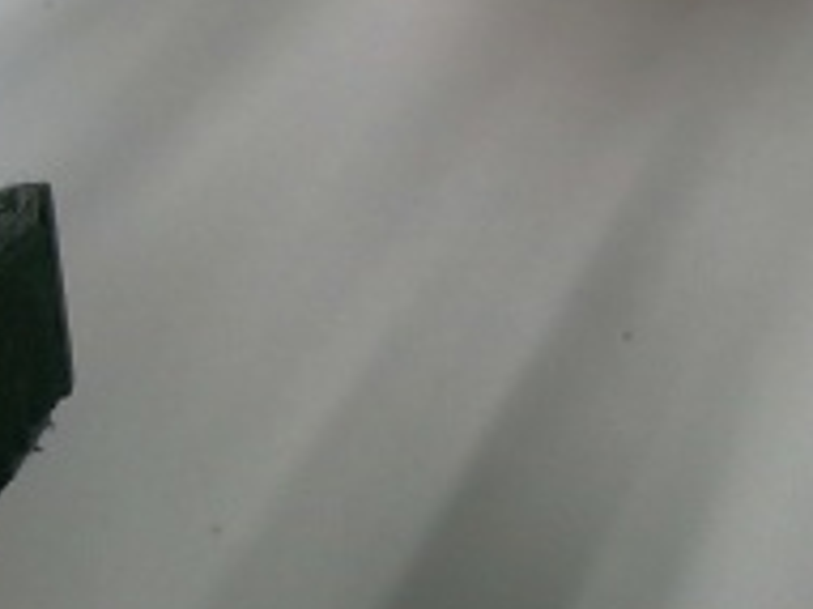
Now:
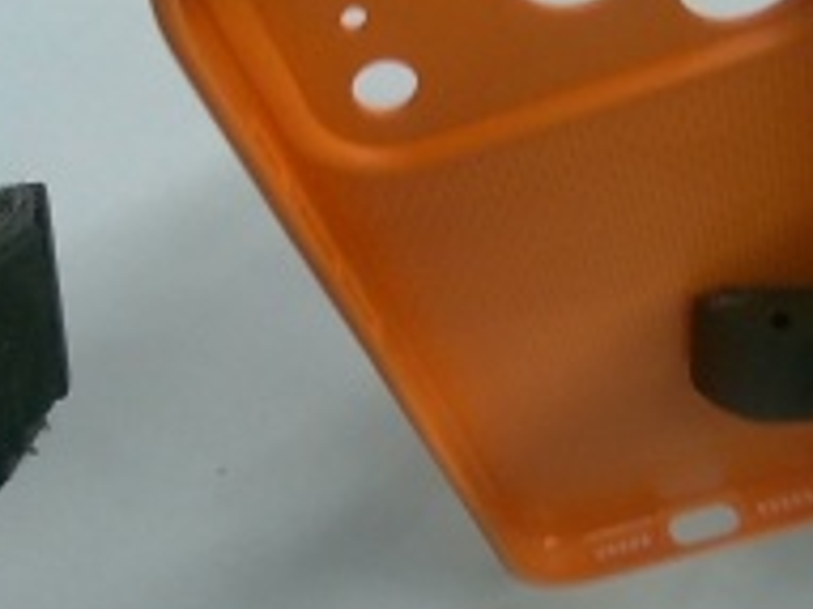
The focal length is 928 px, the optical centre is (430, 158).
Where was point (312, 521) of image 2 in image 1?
[164, 31]
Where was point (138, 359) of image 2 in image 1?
out of view
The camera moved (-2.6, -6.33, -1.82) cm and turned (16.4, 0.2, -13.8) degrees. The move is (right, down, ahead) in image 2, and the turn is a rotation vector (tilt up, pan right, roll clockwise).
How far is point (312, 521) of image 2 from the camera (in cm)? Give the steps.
Same point in image 1: (164, 31)
Lens distortion: small
Corrected for the turn = (164, 31) rotated by (-16.4, -0.2, 13.8) degrees = (168, 236)
Shift in y = 236 - 521 = -285 px
Pixels from centre = 236 - 158 = 78 px
Depth = (focal length * move down - pixels from centre * move ahead) / shift = (928 * (-6.33) - 78 * (-1.82)) / (-285) = (-5874.24 - (-141.96)) / (-285) = -5732.28 / (-285) = 20.1 cm
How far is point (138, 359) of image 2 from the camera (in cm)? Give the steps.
Same point in image 1: out of view, so can't triangulate
Estimated depth: about 21.5 cm
